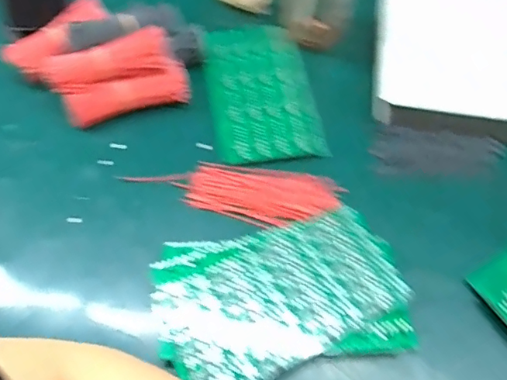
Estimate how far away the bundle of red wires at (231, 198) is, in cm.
49.3
